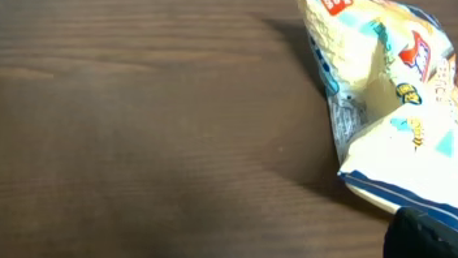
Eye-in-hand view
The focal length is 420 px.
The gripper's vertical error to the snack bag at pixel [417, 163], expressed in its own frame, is 41 millimetres down.
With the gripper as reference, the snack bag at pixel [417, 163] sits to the right.
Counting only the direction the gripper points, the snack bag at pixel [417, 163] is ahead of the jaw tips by 78 millimetres.
